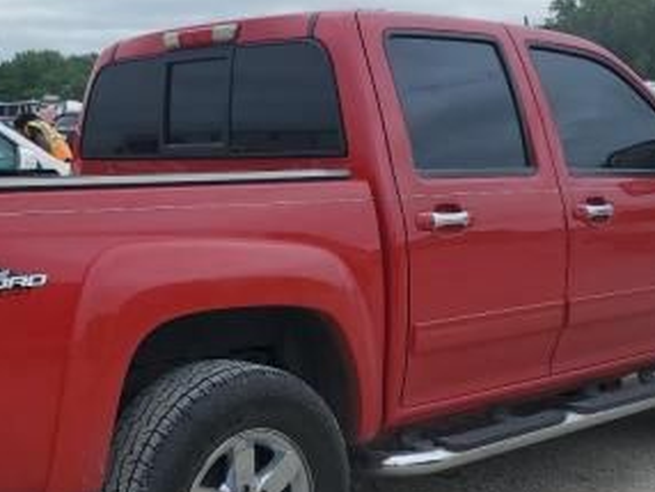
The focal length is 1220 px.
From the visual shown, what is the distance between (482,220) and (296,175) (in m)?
0.77

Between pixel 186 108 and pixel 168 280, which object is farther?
pixel 186 108

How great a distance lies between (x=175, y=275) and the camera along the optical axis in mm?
3146

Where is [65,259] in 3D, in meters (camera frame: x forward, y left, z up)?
(2.91, 0.63, -0.03)

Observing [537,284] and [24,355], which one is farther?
[537,284]

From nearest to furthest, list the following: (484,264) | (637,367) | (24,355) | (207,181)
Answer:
(24,355) → (207,181) → (484,264) → (637,367)

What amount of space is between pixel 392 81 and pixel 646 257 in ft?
4.90

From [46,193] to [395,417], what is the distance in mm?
1496

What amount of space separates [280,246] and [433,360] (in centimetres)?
82

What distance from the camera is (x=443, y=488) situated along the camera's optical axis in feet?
16.3

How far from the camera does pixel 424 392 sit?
4027 millimetres

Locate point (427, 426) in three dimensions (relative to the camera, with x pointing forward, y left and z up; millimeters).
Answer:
(4298, -349, -635)

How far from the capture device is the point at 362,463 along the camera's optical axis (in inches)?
155

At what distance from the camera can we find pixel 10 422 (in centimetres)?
284

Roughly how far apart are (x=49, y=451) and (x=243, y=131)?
1638mm

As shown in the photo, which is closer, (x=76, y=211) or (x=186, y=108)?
(x=76, y=211)

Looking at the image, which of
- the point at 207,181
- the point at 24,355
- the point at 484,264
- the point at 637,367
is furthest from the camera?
the point at 637,367

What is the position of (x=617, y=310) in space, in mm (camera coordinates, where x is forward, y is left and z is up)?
(4778, -1099, -249)

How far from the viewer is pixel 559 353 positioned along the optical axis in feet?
15.1

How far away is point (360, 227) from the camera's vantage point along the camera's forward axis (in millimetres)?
3688

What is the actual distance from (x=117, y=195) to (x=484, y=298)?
1.49m

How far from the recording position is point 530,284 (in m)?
4.30

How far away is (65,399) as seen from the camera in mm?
2917
